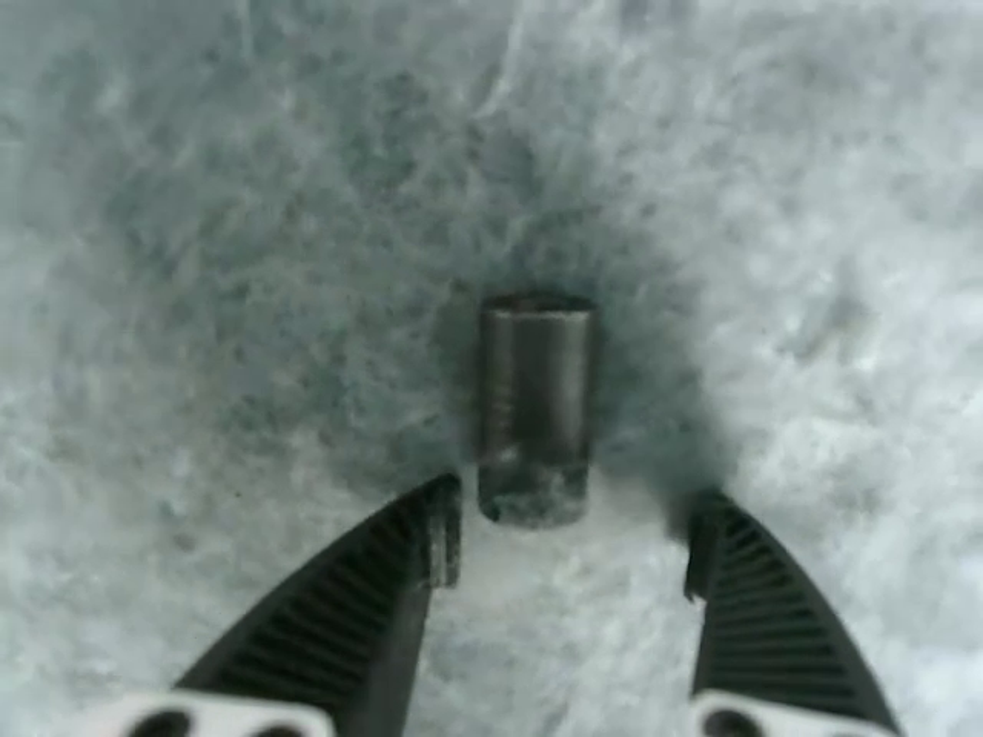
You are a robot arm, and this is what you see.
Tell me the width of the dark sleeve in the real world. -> 0.7 inches.
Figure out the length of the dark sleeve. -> 1.5 inches.
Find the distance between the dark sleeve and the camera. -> 4.1 inches.
